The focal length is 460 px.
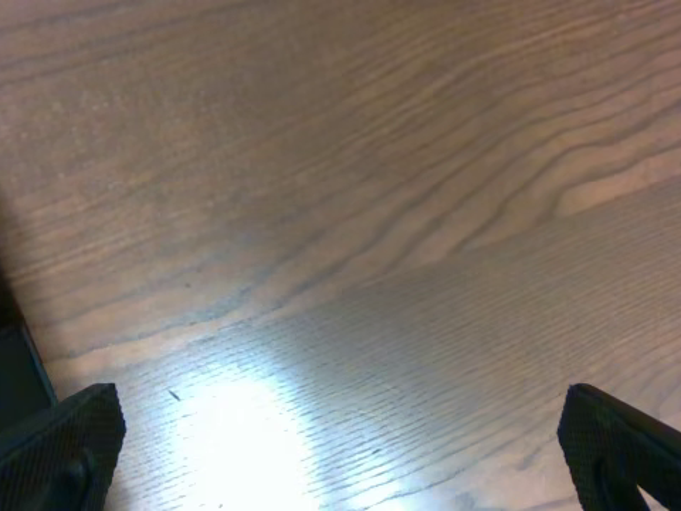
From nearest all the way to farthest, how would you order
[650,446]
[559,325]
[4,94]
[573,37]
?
[650,446], [4,94], [573,37], [559,325]

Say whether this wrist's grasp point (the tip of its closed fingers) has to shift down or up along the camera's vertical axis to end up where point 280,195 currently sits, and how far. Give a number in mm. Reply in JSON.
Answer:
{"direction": "up", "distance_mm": 74}

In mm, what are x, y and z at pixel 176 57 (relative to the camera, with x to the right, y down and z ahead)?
(-102, -124, 285)

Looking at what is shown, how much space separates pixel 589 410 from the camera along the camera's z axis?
0.085 meters

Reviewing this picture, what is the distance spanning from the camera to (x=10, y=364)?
11.11 inches

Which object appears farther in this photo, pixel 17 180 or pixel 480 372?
pixel 480 372

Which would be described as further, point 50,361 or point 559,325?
point 559,325

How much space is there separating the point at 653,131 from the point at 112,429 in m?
0.371

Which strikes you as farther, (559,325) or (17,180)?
(559,325)

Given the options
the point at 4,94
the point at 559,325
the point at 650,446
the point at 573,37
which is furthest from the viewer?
the point at 559,325

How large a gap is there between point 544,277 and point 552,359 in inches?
2.50

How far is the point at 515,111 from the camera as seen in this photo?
310mm

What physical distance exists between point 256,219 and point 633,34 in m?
0.284

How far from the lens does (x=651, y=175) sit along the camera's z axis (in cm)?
32.6

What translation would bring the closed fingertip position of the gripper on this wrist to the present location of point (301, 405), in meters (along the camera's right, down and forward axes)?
(-0.027, 0.072, 0.233)

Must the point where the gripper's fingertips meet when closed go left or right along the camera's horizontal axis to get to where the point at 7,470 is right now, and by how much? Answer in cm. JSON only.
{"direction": "left", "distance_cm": 4.7}

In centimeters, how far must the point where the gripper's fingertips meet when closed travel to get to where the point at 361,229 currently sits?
22.4

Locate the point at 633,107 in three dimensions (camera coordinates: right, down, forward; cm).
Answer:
(20.3, -10.3, 31.7)

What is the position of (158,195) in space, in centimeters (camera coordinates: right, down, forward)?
(-11.8, -3.9, 29.7)

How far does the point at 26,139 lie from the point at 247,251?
0.504 feet

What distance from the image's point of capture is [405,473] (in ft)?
1.129

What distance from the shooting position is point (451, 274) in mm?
323

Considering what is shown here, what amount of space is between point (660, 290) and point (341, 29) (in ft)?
0.971

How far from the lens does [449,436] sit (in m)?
0.343

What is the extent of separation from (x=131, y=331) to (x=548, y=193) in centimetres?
30.1

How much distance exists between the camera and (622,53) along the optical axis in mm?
310

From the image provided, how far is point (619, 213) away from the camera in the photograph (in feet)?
1.076
